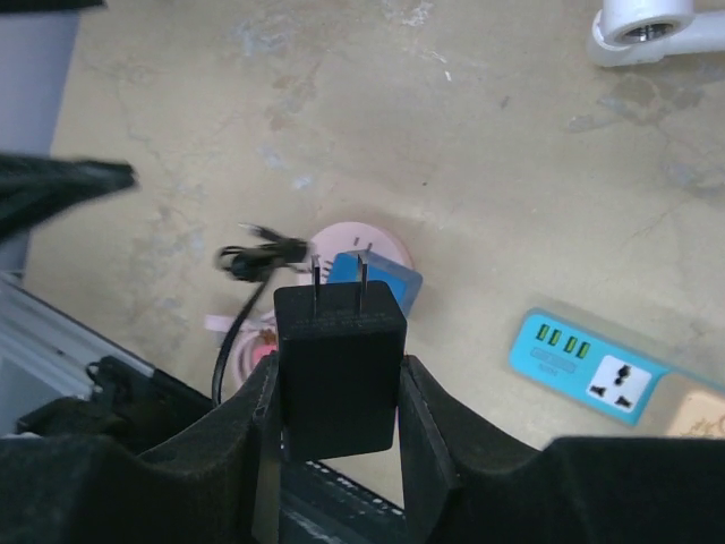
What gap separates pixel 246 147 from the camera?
0.484 m

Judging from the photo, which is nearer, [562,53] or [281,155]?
[562,53]

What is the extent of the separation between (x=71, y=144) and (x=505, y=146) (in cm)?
47.9

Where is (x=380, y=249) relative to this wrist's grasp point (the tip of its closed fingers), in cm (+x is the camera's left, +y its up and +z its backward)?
(-2.0, 4.7, -27.0)

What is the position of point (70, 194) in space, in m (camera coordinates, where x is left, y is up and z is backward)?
(0.123, 0.033, -0.203)

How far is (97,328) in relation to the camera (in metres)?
0.567

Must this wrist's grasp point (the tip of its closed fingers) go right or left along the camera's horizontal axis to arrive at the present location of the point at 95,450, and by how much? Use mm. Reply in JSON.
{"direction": "left", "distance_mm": 17}

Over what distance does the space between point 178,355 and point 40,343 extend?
0.681 ft

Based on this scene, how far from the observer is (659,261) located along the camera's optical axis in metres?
0.377

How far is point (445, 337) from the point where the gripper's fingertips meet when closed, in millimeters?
299

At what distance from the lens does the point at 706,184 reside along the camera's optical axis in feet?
1.195

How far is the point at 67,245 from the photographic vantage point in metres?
0.571

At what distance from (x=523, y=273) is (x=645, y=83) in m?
0.167

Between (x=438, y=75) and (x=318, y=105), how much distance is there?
0.368ft

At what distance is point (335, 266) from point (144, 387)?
30.8cm

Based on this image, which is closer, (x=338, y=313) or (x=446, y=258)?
(x=338, y=313)

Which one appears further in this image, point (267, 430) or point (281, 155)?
point (281, 155)

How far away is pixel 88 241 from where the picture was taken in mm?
560

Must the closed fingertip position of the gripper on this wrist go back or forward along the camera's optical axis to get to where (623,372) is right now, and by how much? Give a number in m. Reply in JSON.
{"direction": "forward", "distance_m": 0.216}

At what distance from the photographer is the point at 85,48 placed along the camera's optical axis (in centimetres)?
54.0

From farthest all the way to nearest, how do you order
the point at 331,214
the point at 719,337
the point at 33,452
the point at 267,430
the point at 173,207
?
1. the point at 173,207
2. the point at 331,214
3. the point at 719,337
4. the point at 267,430
5. the point at 33,452

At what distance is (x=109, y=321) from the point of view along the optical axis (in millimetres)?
560

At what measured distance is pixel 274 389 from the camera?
0.362 feet

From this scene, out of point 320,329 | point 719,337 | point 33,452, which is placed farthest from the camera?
point 719,337

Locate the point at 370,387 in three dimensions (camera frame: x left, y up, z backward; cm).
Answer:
(-0.2, -3.1, -13.4)

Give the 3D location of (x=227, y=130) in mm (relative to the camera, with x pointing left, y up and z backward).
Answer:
(136, 141, -490)

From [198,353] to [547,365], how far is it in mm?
349
